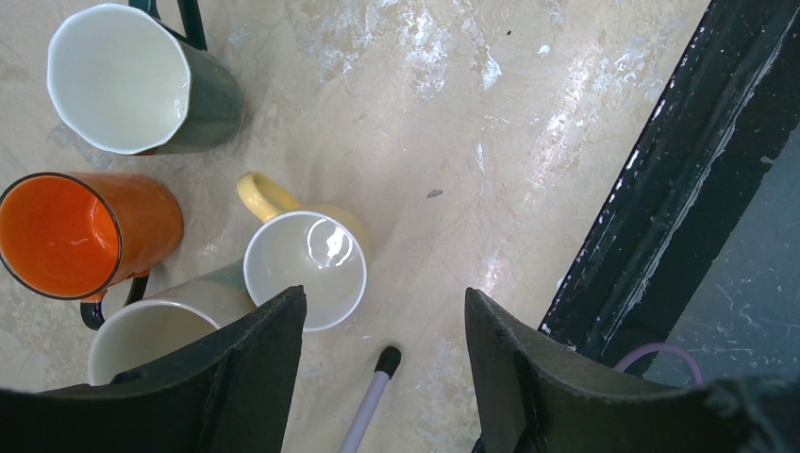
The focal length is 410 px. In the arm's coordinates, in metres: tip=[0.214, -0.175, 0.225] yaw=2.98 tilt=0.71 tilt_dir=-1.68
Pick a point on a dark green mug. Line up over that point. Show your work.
Dark green mug: pixel (123, 80)
Where the gripper would land: (404, 225)
Gap right in the image ≈ -0.175 m
Gap up in the image ≈ 0.101 m
Image right, in the arm's axes = (cos(yaw), sin(yaw)) = (cos(2.98), sin(2.98)) = (-0.987, 0.161)
Image up, in the arm's axes = (-sin(yaw), cos(yaw)) = (-0.161, -0.987)
Move = gap right × image right + gap up × image up = -0.175 × (-0.987, 0.161) + 0.101 × (-0.161, -0.987) = (0.156, -0.128) m
New position = tip + move = (0.214, -0.175) + (0.156, -0.128) = (0.370, -0.303) m
Distance to move = √(0.156² + (-0.128)²) = 0.202 m
Lined up before moving (within 0.02 m)? 0.202 ≥ 0.02, so no
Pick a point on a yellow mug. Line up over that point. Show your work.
Yellow mug: pixel (305, 269)
Where the gripper would land: (404, 225)
Gap right in the image ≈ -0.088 m
Gap up in the image ≈ -0.040 m
Image right, in the arm's axes = (cos(yaw), sin(yaw)) = (cos(2.98), sin(2.98)) = (-0.987, 0.161)
Image up, in the arm's axes = (-sin(yaw), cos(yaw)) = (-0.161, -0.987)
Move = gap right × image right + gap up × image up = -0.088 × (-0.987, 0.161) + (-0.040) × (-0.161, -0.987) = (0.093, 0.025) m
New position = tip + move = (0.214, -0.175) + (0.093, 0.025) = (0.307, -0.150) m
Distance to move = √(0.093² + 0.025²) = 0.096 m
Lined up before moving (within 0.02 m)? 0.096 ≥ 0.02, so no
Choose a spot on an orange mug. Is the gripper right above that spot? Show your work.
Orange mug: pixel (66, 231)
Where the gripper would land: (404, 225)
Gap right in the image ≈ -0.272 m
Gap up in the image ≈ -0.004 m
Image right, in the arm's axes = (cos(yaw), sin(yaw)) = (cos(2.98), sin(2.98)) = (-0.987, 0.161)
Image up, in the arm's axes = (-sin(yaw), cos(yaw)) = (-0.161, -0.987)
Move = gap right × image right + gap up × image up = -0.272 × (-0.987, 0.161) + (-0.004) × (-0.161, -0.987) = (0.269, -0.040) m
New position = tip + move = (0.214, -0.175) + (0.269, -0.040) = (0.483, -0.215) m
Distance to move = √(0.269² + (-0.040)²) = 0.272 m
Lined up (within 0.02 m)? 0.272 ≥ 0.02, so no
